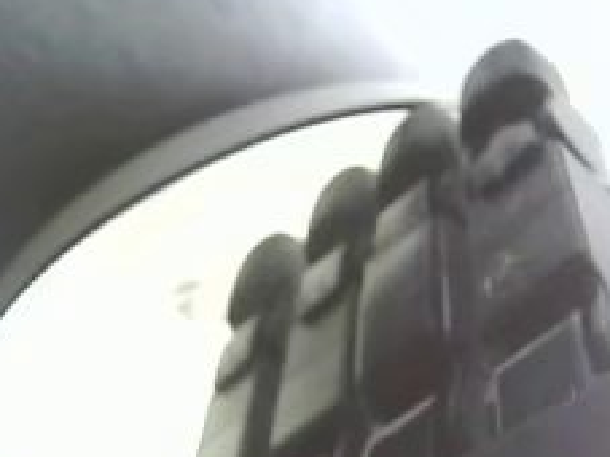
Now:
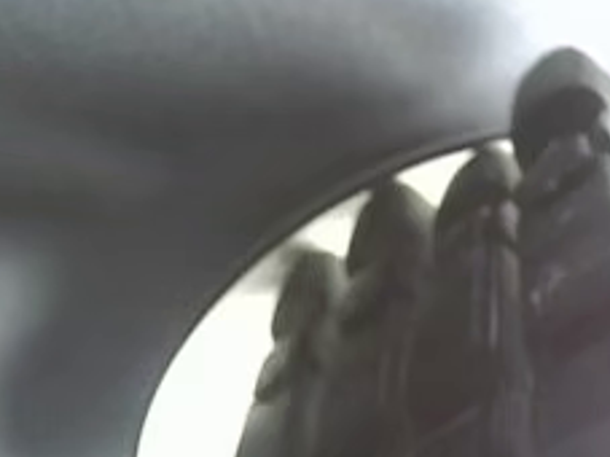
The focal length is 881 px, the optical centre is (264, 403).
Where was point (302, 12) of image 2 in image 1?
out of view
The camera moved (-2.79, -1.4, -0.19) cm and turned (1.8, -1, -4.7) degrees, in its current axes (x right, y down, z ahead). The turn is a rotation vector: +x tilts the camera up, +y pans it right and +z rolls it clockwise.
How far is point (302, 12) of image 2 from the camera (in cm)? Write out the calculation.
In image 1: out of view, so can't triangulate
Estimated depth ≈ 16.0 cm
